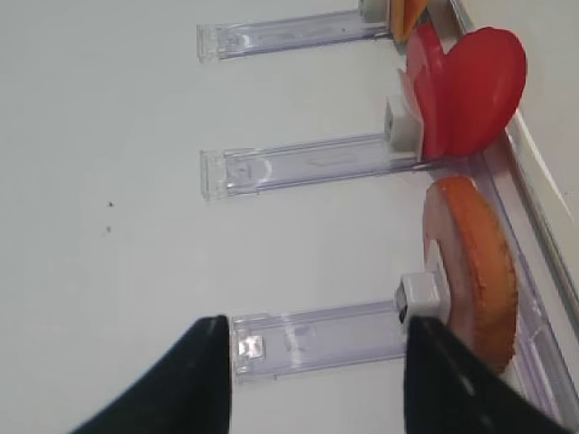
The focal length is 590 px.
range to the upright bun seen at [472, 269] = 242mm
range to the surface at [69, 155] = 451mm
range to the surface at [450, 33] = 456mm
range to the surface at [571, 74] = 421mm
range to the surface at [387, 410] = 312mm
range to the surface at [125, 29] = 526mm
